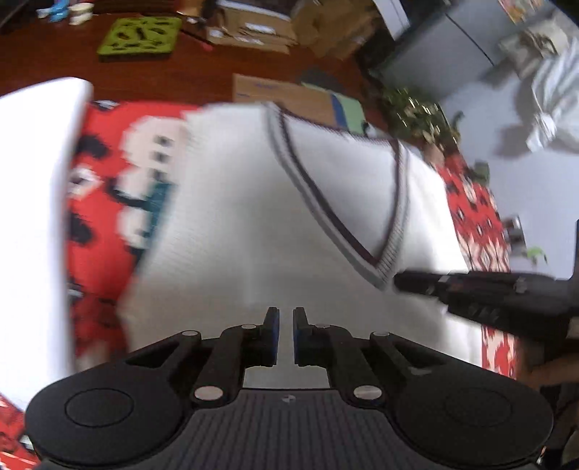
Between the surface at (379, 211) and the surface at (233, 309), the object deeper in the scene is the surface at (379, 211).
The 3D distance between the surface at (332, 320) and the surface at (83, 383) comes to 18.3 cm.
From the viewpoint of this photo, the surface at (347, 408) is 5.4 cm away.
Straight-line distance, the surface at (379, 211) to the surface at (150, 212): 21.4 cm.
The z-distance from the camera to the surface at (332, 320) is 20.9 cm.
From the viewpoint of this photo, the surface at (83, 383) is 5.0 cm away.
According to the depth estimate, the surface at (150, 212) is 17.2 cm from the camera.
